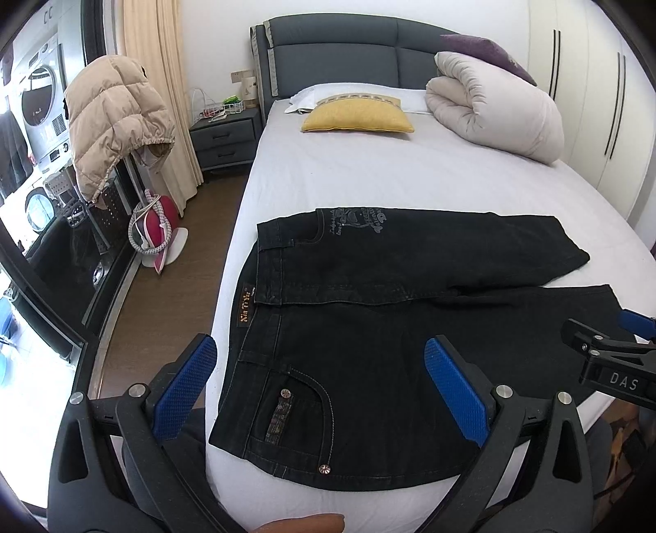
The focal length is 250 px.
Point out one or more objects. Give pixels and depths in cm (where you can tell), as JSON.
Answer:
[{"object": "pink iron", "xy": [158, 234], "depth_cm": 112.8}, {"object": "nightstand", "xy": [226, 140], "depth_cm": 151.8}, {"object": "rack", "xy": [130, 171]}, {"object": "rolled white duvet", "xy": [496, 119], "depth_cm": 72.0}, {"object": "yellow pillow", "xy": [357, 117], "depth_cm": 85.2}, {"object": "white bed", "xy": [369, 176], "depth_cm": 62.2}]

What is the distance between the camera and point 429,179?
2.043 ft

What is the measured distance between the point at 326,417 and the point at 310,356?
2.75 inches

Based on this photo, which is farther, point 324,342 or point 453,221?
point 453,221

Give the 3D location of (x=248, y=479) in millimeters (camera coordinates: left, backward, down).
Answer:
(75, -178, 206)

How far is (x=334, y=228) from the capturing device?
40.8 cm

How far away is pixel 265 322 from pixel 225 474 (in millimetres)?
184

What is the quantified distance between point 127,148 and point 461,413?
48.19 inches

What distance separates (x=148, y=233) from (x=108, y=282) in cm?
45.0

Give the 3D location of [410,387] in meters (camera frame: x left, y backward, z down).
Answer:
(-0.089, -0.238, 0.124)

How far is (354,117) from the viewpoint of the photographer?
2.799ft

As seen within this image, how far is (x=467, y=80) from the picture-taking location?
2.336ft

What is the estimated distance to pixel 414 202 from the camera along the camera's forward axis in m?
0.54

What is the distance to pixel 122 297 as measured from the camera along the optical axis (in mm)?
1146

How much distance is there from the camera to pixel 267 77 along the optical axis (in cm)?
141.0

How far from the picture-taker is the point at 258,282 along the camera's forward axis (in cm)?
33.6

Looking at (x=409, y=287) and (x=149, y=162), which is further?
(x=149, y=162)

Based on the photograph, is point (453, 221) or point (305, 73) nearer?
point (453, 221)
